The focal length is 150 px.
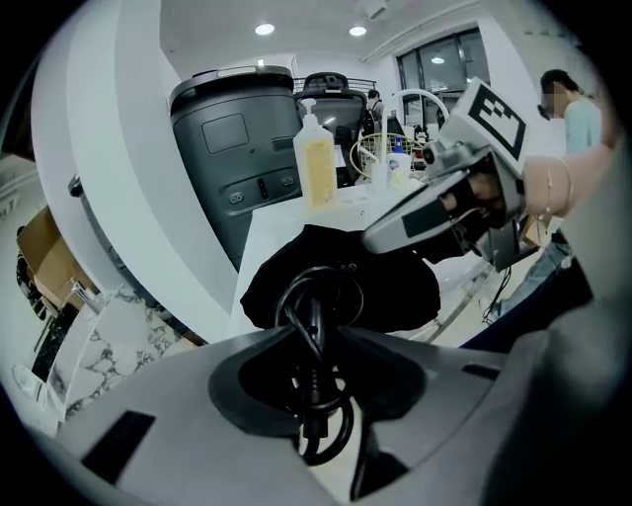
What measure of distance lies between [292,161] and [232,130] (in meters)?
0.27

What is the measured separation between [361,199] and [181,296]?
0.69 meters

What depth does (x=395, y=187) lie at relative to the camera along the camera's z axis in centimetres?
46.7

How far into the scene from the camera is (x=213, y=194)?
1.639ft

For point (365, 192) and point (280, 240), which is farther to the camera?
point (365, 192)

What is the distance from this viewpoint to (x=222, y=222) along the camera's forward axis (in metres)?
0.56

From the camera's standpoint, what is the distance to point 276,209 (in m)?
0.48

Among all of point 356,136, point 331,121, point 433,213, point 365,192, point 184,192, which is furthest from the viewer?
point 356,136

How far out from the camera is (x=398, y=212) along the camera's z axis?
112 millimetres

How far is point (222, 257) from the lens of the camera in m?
0.55

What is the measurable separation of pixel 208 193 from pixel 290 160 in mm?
363

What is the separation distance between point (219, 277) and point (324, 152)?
524mm

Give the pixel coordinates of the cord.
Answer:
(319, 339)

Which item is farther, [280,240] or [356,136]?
[356,136]

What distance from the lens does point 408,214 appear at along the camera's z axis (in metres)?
0.10

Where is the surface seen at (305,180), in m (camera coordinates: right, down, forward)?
(-0.028, -0.198, 0.385)

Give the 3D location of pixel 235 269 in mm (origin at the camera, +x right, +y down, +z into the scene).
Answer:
(-393, 84, 677)

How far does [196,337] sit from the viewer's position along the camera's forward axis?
0.55 meters
